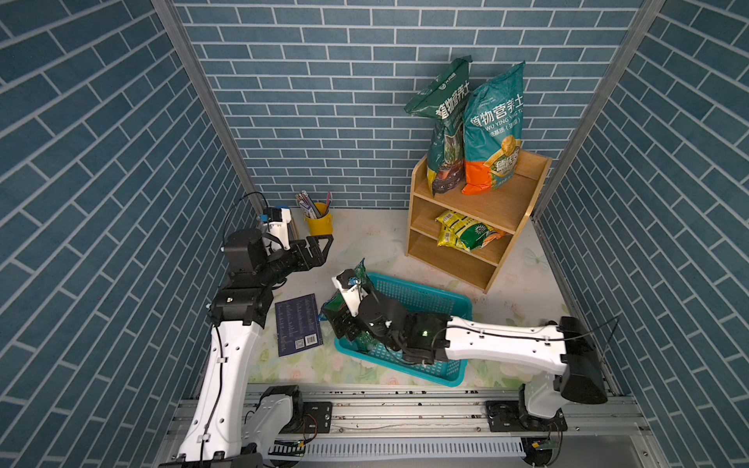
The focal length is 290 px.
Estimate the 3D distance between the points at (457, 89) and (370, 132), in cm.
36.7
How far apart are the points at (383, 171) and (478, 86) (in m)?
0.480
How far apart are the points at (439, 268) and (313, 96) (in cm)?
70.7
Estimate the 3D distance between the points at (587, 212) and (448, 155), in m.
0.583
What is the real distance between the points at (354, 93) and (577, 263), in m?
0.953
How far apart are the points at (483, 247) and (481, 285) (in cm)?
18.4
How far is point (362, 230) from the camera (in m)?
1.168
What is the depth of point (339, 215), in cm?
123.8
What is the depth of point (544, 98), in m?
0.900
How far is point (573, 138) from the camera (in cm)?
98.5
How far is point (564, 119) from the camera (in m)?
0.955
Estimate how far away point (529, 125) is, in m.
0.969
